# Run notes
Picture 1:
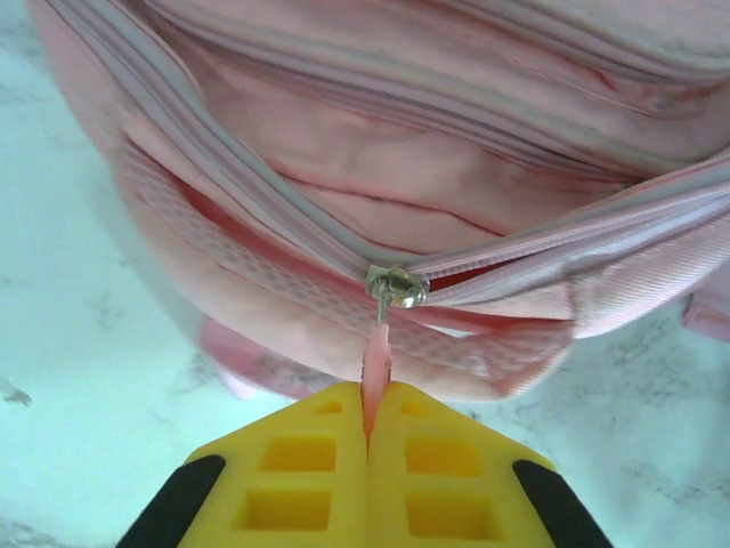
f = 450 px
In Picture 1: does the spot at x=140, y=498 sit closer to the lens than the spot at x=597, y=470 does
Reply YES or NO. YES
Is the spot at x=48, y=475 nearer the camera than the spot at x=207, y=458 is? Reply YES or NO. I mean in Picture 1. NO
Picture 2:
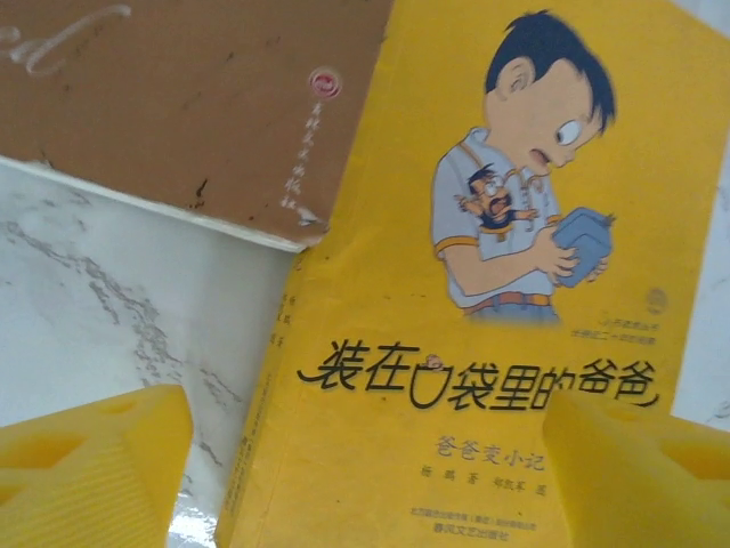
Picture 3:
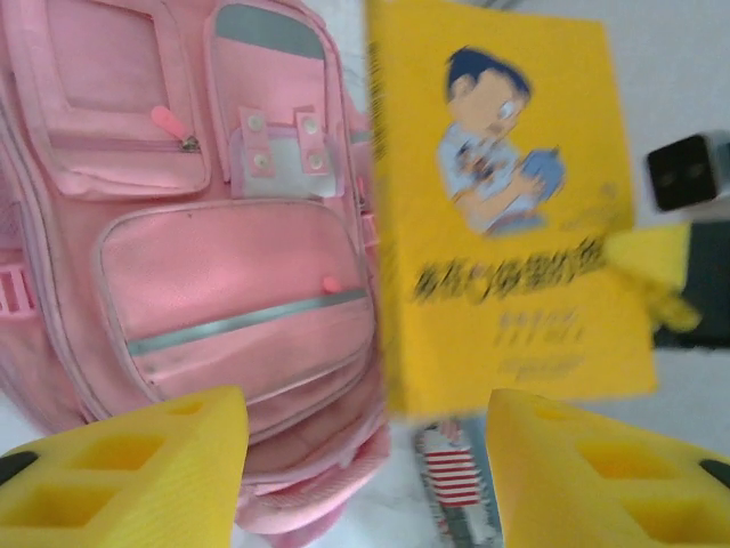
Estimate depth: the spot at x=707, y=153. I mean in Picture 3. about 252 mm
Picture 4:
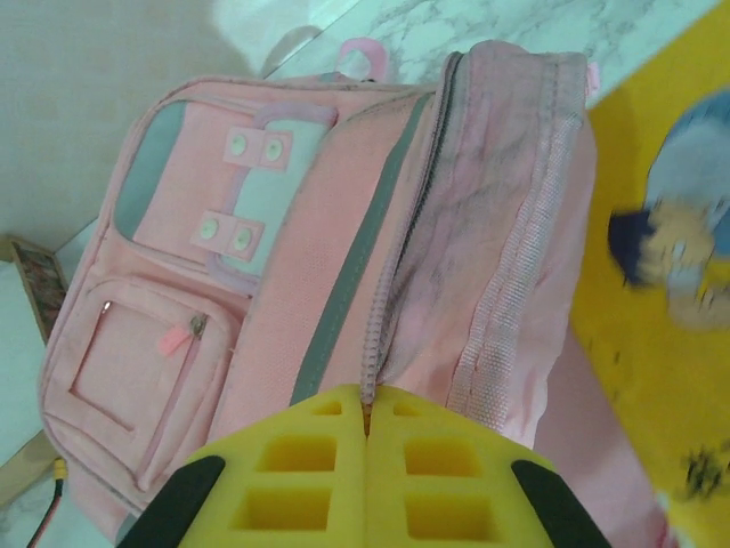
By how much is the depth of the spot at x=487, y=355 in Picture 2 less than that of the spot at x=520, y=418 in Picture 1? 65 mm
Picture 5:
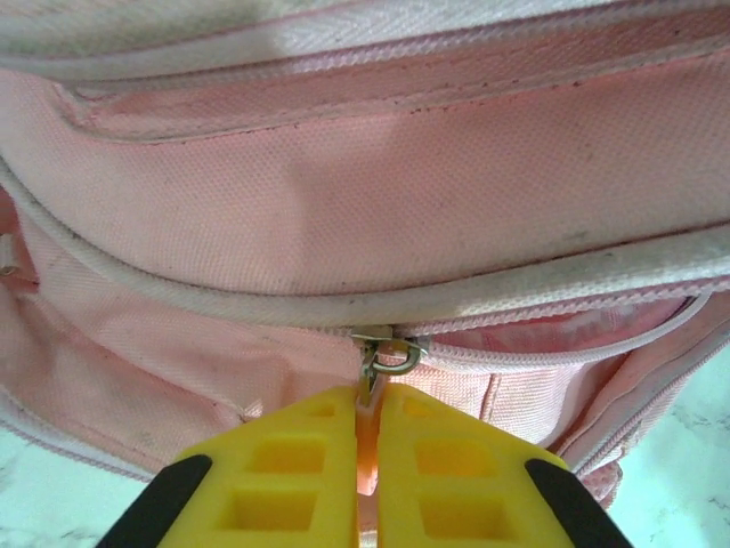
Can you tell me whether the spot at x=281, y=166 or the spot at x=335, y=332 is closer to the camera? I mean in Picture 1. the spot at x=335, y=332
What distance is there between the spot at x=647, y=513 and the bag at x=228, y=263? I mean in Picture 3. about 300 mm
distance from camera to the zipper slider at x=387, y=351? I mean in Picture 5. about 86 mm
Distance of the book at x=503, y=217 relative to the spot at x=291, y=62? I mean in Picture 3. about 309 mm
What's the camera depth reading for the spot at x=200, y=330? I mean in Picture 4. about 305 mm
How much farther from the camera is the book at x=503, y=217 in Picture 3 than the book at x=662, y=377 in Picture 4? 39 mm
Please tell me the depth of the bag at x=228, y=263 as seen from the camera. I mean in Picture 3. about 324 mm
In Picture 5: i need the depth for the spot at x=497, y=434 about 70 mm
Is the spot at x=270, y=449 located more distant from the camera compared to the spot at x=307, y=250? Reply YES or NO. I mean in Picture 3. NO
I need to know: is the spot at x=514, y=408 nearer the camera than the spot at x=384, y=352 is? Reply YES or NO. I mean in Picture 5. NO
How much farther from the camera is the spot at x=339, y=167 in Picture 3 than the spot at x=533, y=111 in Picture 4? 328 mm
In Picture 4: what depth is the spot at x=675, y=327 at about 173 mm
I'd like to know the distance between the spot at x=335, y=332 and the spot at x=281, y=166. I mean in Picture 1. about 61 mm
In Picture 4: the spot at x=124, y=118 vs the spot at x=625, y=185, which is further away the spot at x=124, y=118
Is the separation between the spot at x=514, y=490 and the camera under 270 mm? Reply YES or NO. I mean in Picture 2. YES
